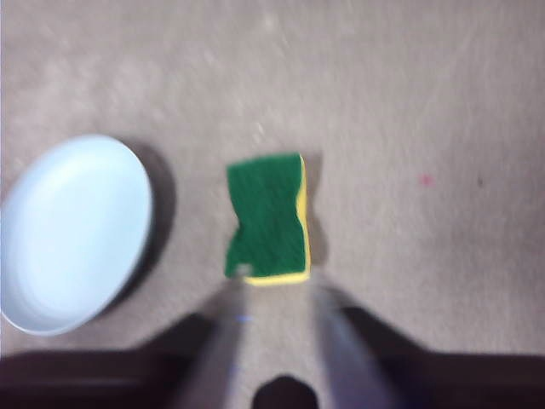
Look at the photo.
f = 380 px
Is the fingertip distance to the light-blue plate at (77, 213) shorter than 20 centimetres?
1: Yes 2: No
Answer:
2
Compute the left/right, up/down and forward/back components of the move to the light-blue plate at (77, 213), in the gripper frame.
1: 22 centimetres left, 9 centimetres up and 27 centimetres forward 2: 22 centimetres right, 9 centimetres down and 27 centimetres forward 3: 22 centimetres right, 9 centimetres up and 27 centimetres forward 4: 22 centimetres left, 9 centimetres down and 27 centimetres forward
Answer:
4
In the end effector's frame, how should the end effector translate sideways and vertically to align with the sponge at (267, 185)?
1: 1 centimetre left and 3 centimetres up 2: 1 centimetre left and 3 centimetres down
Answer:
2
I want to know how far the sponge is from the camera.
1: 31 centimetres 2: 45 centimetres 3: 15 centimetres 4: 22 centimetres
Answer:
1
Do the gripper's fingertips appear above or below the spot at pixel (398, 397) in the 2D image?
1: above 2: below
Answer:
1
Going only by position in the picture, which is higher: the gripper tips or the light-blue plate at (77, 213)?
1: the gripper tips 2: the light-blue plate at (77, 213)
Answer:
2
